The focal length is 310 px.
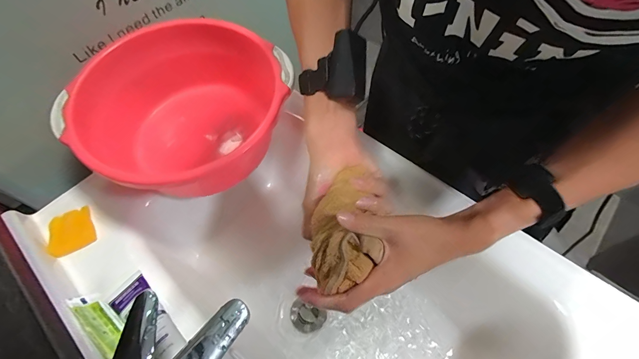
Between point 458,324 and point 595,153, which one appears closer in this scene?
point 595,153

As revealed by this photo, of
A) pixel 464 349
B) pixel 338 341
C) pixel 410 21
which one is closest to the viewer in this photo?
pixel 410 21

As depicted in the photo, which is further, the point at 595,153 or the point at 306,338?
the point at 306,338

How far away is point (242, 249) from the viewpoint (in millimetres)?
600

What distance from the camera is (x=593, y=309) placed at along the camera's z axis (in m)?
0.39

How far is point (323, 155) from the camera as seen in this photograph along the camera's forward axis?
0.36 m

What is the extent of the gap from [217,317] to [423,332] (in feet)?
1.10

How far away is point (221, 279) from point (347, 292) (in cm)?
32.9

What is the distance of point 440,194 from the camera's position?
0.47m

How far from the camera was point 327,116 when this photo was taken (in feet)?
1.16

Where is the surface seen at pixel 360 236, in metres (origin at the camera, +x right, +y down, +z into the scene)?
(0.040, 0.056, 0.307)

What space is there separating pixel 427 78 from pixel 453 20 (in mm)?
78

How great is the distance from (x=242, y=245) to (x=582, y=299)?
52.4 centimetres

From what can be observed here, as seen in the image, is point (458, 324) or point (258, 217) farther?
point (258, 217)

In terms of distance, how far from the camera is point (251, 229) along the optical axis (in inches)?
24.43

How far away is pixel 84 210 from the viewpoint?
49.7 cm

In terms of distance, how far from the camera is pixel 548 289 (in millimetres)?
426

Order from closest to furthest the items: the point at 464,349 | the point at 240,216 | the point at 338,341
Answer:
1. the point at 464,349
2. the point at 338,341
3. the point at 240,216

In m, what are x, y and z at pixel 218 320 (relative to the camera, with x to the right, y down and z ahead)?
(-0.098, 0.136, 0.303)

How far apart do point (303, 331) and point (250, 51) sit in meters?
0.51

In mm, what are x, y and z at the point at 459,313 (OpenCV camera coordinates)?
(215, 206, 482)

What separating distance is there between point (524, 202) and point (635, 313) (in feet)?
0.80

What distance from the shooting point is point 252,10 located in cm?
65.7
